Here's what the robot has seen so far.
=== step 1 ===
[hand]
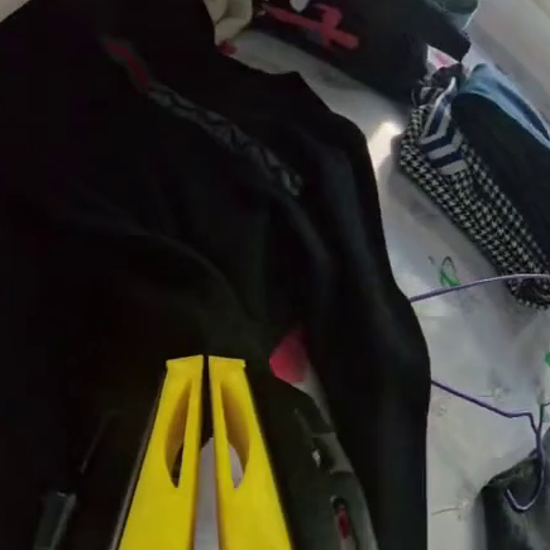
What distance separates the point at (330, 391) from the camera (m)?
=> 0.300 m
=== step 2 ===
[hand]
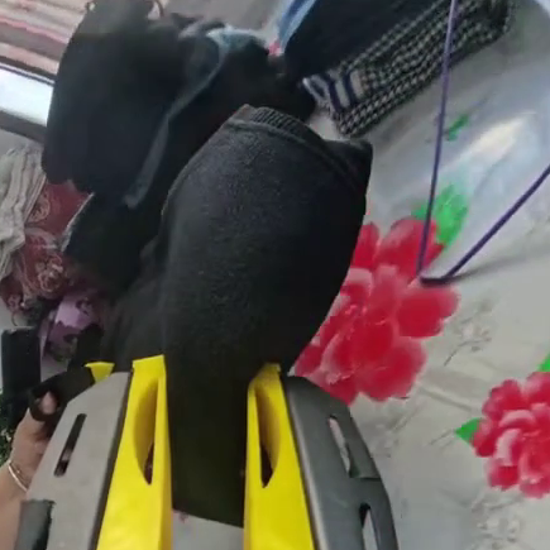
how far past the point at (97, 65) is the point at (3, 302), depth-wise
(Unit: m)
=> 0.962 m
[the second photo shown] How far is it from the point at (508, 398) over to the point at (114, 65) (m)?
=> 0.676 m
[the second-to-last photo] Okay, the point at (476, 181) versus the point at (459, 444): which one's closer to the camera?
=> the point at (459, 444)
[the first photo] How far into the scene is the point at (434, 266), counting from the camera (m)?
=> 0.441 m
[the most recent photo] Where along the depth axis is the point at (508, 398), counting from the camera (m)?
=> 0.224 m
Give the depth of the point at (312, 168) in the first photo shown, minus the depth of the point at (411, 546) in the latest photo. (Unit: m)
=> 0.179 m
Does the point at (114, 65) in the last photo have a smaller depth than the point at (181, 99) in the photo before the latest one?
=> nope
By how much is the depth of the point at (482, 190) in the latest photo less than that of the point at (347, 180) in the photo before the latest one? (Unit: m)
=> 0.072 m
